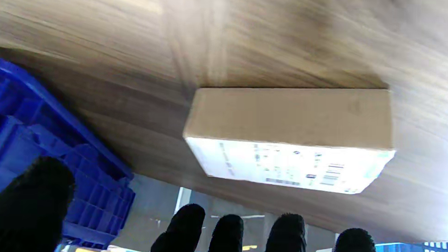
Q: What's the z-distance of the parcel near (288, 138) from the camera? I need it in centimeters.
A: 16 centimeters
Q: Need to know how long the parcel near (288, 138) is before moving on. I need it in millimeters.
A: 129 millimeters
